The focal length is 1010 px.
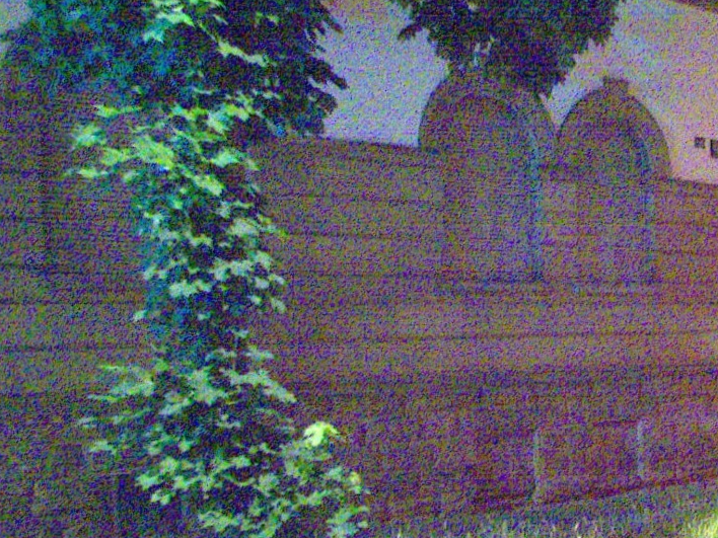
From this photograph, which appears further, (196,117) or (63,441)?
(63,441)

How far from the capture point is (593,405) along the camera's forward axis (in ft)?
31.8

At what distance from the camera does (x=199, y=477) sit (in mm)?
4988

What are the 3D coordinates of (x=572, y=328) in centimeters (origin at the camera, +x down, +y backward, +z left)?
(55, -974, -209)

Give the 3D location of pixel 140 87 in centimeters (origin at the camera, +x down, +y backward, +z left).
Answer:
(-78, -503, 95)

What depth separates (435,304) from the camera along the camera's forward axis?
8.99 meters

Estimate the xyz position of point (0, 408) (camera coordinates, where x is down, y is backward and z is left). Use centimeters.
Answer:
(92, -729, 231)

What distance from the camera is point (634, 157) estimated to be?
10.4 meters

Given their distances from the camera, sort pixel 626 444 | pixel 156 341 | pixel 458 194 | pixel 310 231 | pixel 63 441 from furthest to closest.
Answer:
pixel 626 444
pixel 458 194
pixel 310 231
pixel 63 441
pixel 156 341

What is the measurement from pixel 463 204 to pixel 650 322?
2.47 m

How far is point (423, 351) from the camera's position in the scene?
890cm

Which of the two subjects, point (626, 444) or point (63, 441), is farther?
point (626, 444)

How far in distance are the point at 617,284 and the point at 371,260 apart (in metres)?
2.79

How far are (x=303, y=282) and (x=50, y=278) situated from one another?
1.87 meters

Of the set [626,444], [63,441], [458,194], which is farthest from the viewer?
[626,444]

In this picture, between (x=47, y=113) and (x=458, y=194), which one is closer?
(x=47, y=113)

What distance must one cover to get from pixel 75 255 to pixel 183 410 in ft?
10.0

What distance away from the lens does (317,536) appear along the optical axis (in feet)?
26.5

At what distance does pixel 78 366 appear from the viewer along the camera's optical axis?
298 inches

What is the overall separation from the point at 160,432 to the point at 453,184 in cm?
487

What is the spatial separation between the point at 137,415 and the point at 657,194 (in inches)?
270

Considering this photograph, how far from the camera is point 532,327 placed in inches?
374

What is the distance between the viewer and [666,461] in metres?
10.1
